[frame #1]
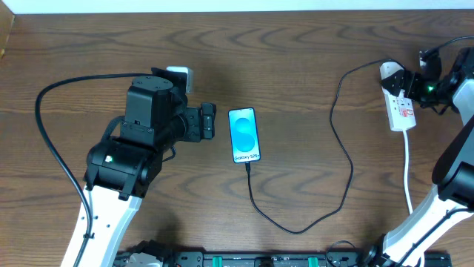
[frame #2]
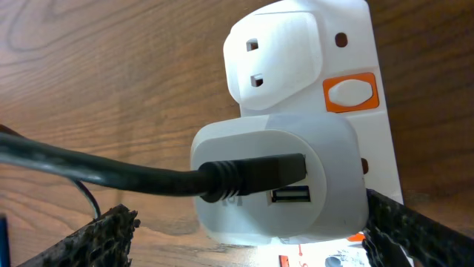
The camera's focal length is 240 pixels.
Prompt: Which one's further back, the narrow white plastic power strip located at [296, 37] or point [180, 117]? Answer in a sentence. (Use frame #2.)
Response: Between point [180, 117] and the narrow white plastic power strip located at [296, 37], the one that lies farther from the camera is point [180, 117].

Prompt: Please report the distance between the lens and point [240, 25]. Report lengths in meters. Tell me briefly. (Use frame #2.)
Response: In camera coordinates, point [240, 25] has a depth of 0.123 m.

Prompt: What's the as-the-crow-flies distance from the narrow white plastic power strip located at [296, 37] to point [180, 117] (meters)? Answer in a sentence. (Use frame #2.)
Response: The narrow white plastic power strip located at [296, 37] and point [180, 117] are 0.103 m apart.

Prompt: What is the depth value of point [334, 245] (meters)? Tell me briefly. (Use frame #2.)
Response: The depth of point [334, 245] is 0.103 m.

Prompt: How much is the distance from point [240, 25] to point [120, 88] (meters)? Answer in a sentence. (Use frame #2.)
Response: The segment joining point [240, 25] and point [120, 88] has a length of 0.137 m.

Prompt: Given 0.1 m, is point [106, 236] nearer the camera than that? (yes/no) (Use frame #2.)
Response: yes

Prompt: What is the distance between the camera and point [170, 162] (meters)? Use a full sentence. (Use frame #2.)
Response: The distance from the camera to point [170, 162] comes out to 0.182 m.

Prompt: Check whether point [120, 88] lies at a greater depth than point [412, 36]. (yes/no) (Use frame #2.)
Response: yes

